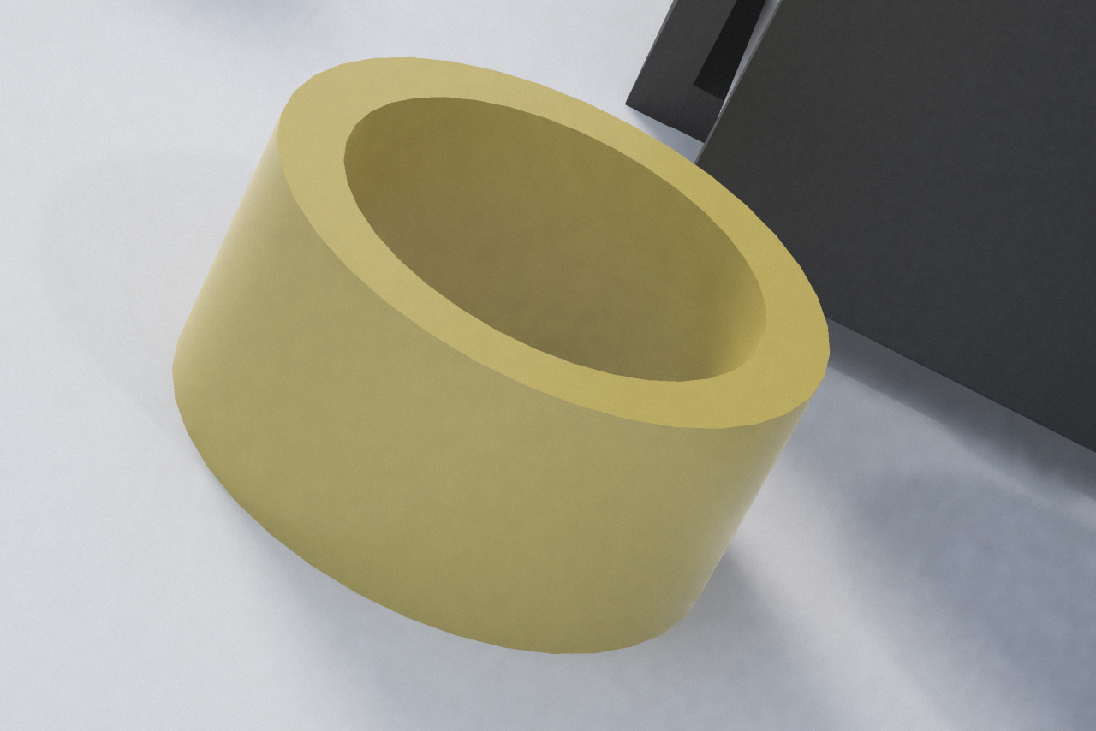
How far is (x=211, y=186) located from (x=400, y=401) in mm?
113

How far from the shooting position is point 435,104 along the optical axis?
0.641 meters

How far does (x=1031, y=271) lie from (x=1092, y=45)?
47 mm

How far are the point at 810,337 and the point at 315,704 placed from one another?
111mm

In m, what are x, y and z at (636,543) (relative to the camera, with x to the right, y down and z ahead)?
(0.014, 0.028, 0.600)

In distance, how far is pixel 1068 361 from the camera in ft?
2.323

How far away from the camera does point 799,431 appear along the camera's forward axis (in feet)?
2.298

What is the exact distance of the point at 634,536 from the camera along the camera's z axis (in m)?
0.599

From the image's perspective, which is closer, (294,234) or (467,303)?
(294,234)

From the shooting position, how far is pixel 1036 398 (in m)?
0.713

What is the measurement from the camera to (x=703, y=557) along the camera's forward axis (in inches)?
24.32

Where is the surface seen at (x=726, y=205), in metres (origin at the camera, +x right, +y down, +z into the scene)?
(0.031, -0.028, 0.653)

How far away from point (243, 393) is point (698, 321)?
89 mm

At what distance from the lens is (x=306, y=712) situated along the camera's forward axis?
57.0 centimetres

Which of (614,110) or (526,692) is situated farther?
(614,110)

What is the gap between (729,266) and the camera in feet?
2.110

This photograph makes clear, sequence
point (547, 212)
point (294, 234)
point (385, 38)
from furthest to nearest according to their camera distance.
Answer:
point (385, 38)
point (547, 212)
point (294, 234)

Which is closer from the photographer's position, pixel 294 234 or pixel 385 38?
pixel 294 234

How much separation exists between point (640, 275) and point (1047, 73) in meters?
0.087

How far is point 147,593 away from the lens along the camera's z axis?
57.7cm

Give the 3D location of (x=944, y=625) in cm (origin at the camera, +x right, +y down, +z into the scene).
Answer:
(7.0, 4.6, 66.7)

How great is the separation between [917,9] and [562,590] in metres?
0.144

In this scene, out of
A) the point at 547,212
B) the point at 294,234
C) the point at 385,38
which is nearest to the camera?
the point at 294,234
